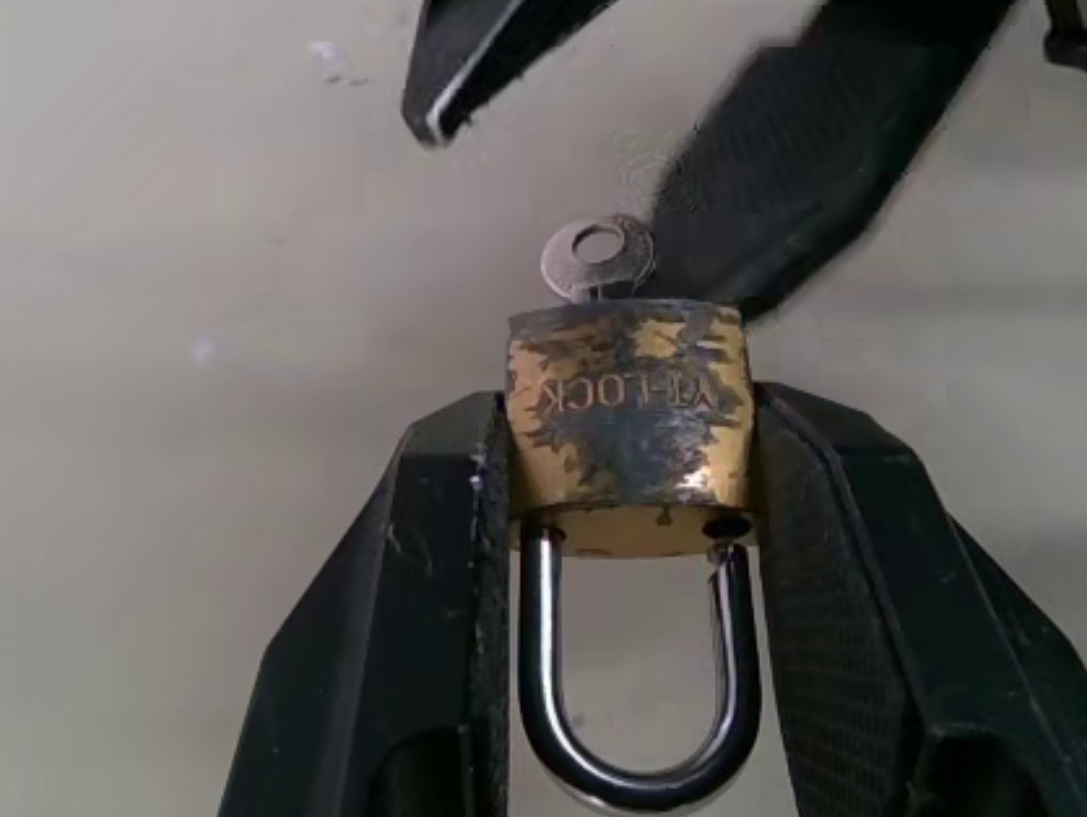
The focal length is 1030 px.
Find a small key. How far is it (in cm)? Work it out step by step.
Position in the image: (596, 264)
Opposite edges: (539, 262), (653, 253)
Size in pixels = sqrt((653 - 539)^2 + (262 - 253)^2) = 114 px
Actual size: about 1.2 cm
Depth = focal length * actual size / size in pixels = 1030 * 1.2 / 114 = 10.8 cm
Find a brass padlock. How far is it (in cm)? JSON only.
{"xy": [630, 422], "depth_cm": 9.1}
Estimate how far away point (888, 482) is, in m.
0.073
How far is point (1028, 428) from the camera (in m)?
0.152
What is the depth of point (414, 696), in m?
0.061
